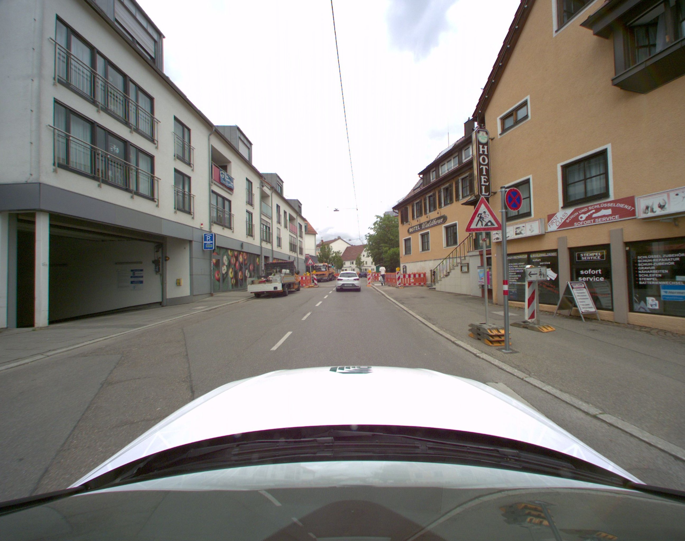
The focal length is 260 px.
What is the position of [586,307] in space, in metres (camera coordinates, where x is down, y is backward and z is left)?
(1.02, -6.81, -6.36)

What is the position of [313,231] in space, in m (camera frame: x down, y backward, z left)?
(-8.54, -59.77, 8.02)

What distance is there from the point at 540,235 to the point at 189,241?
54.2 feet

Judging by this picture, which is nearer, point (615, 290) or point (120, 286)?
point (615, 290)

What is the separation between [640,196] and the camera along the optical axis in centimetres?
597

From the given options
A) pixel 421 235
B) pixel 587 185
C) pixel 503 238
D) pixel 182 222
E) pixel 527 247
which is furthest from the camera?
pixel 421 235

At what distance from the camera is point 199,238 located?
50.2 feet

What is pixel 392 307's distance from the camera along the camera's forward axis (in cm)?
1011

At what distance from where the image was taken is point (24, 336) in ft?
22.4

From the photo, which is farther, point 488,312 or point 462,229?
point 488,312

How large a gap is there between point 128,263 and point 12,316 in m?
7.13

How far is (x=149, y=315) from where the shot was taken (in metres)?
10.2

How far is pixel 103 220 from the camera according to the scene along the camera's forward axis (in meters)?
9.59

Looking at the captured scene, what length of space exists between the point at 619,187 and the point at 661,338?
3.75m

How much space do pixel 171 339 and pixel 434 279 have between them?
53.8 feet

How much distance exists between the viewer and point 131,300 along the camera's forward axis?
581 inches

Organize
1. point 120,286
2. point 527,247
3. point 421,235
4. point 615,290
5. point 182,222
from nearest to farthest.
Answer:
point 615,290
point 527,247
point 182,222
point 120,286
point 421,235

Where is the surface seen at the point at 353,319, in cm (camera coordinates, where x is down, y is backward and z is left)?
(152, -783, -19)

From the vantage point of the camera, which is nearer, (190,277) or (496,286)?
(496,286)

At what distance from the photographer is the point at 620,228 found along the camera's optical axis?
646 cm

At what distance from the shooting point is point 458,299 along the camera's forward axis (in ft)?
38.2

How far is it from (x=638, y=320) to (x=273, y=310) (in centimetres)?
1059

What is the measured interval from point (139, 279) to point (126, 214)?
5766 millimetres
